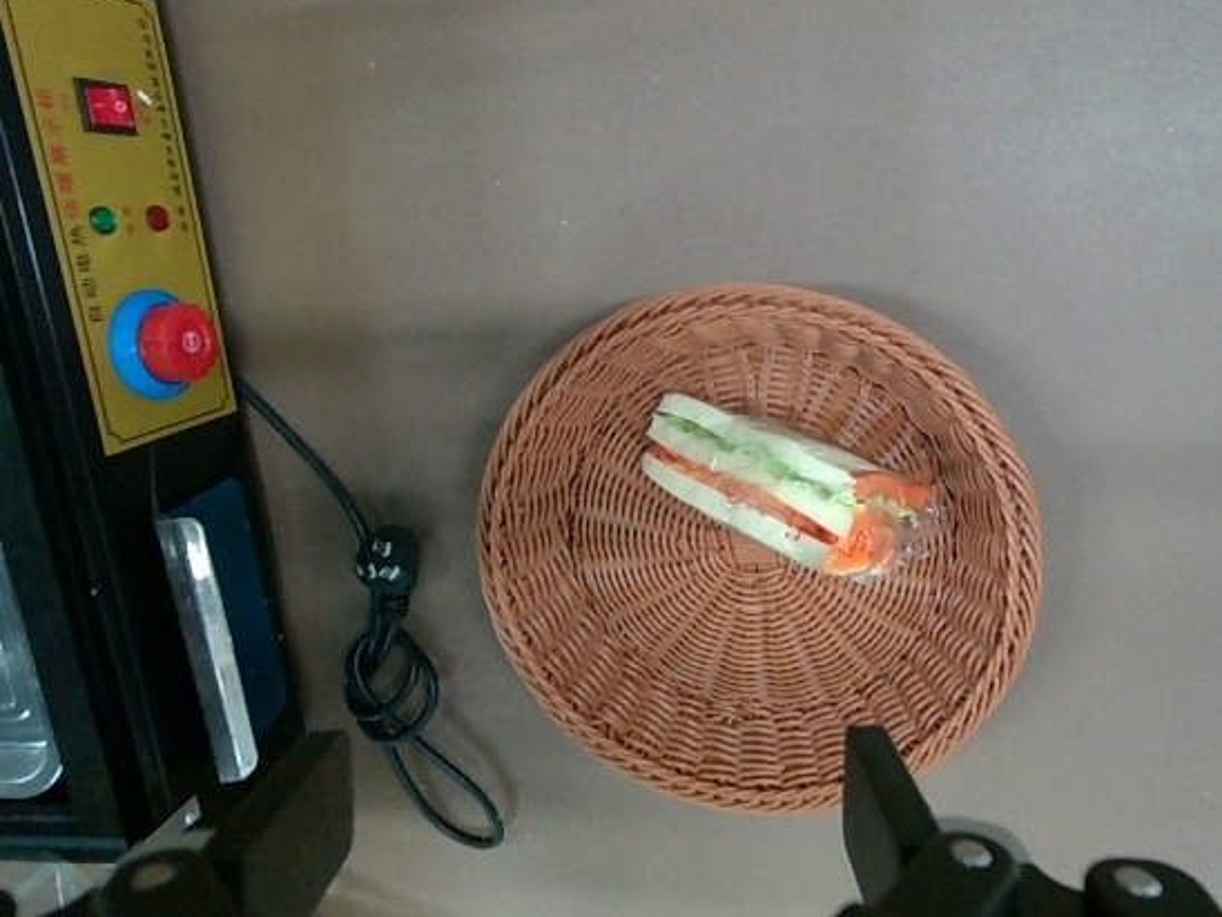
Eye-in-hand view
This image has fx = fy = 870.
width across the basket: 0.290m
